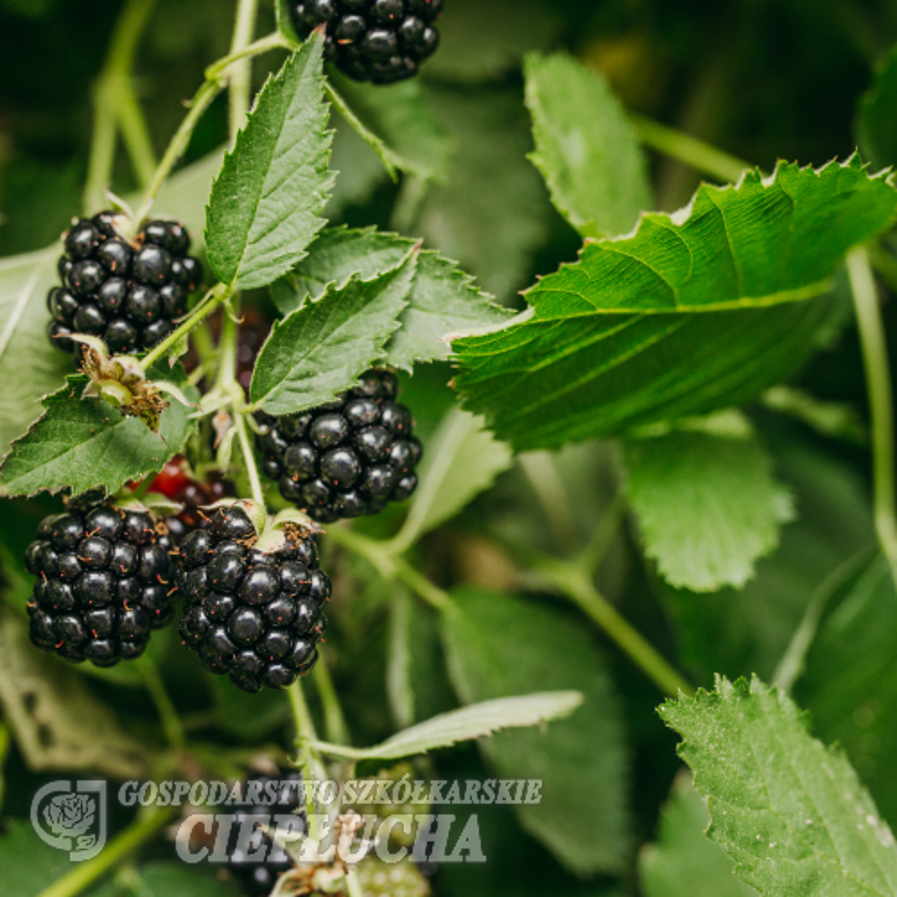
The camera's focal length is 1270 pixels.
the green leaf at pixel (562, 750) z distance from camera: 24.6 cm
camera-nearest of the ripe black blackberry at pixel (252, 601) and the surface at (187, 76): the ripe black blackberry at pixel (252, 601)
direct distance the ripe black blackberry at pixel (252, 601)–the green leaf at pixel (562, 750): 9.8 cm
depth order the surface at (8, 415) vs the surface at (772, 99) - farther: the surface at (772, 99)
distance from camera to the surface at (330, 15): 18.3 cm
